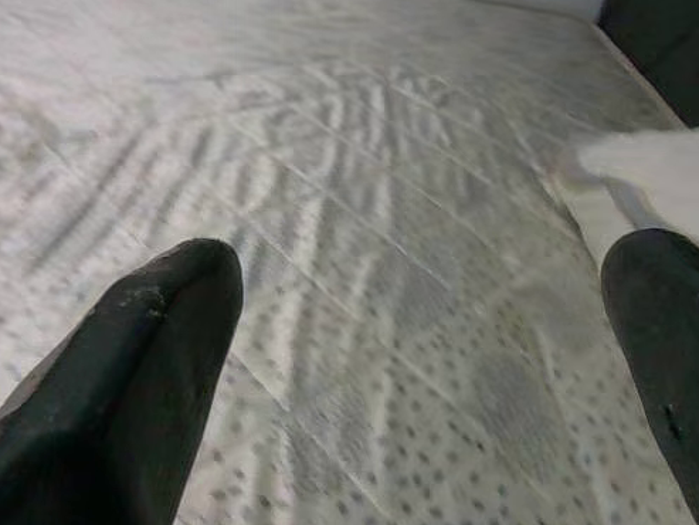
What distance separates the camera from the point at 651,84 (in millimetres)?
964

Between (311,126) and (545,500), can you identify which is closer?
(545,500)

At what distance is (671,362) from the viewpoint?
0.256ft

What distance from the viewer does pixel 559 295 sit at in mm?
531

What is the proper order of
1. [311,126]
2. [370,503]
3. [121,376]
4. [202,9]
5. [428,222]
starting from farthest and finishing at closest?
1. [202,9]
2. [311,126]
3. [428,222]
4. [370,503]
5. [121,376]

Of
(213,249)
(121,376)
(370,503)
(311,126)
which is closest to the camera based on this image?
(121,376)

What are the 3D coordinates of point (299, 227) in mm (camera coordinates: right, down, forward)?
(-46, -32, 542)

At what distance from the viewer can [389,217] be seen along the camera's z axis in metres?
0.575

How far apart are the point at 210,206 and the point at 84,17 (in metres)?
0.470

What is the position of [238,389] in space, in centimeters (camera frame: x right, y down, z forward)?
(-7.4, 8.5, 40.1)

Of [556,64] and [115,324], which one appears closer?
[115,324]

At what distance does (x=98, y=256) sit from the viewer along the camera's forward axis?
476 millimetres

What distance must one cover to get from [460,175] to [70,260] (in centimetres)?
40.5

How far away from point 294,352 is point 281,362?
13mm

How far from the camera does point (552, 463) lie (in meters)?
0.396

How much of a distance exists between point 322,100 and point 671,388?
2.317 ft

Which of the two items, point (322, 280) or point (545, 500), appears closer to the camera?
point (545, 500)

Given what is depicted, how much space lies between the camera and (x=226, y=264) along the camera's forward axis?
0.099 metres

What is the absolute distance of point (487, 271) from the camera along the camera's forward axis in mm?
537

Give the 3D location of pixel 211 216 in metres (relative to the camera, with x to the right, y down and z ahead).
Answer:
(-0.125, -0.042, 0.535)

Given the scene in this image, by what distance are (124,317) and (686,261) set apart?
0.251 feet

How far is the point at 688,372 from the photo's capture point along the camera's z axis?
2.91 inches

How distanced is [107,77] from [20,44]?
5.14 inches
